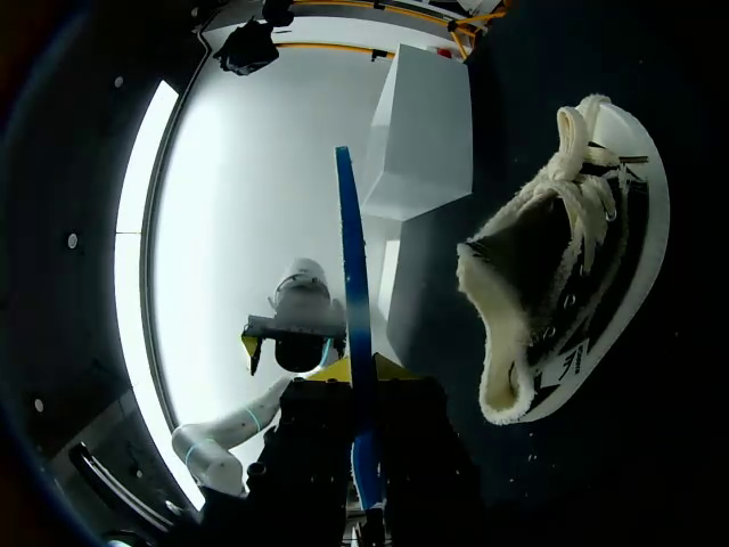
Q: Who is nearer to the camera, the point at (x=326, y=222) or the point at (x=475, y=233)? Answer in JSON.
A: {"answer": "point at (x=475, y=233)"}
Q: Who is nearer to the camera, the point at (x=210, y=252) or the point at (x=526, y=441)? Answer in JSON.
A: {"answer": "point at (x=526, y=441)"}
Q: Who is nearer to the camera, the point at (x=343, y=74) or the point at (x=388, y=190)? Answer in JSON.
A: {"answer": "point at (x=388, y=190)"}
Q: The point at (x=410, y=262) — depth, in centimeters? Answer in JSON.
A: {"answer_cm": 60}
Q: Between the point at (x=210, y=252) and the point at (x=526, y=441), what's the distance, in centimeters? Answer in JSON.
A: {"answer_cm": 188}
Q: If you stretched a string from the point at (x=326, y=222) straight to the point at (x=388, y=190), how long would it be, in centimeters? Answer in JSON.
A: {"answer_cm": 122}
